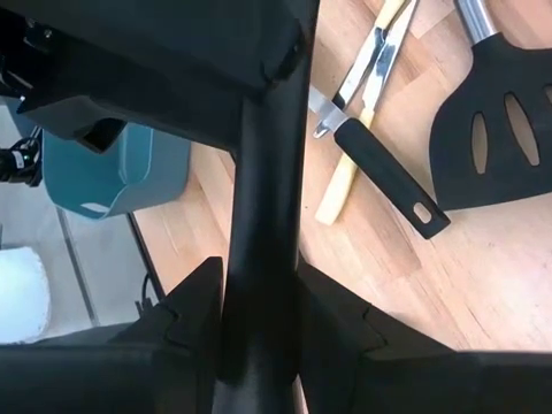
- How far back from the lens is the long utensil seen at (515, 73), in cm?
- 25.6 cm
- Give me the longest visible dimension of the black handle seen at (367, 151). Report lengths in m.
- 0.116 m
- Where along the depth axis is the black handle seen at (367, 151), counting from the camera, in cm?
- 31.0 cm
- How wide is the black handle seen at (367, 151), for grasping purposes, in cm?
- 2.3 cm
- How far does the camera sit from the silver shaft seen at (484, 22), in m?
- 0.264 m
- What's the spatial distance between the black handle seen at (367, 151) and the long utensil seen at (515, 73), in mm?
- 109 mm
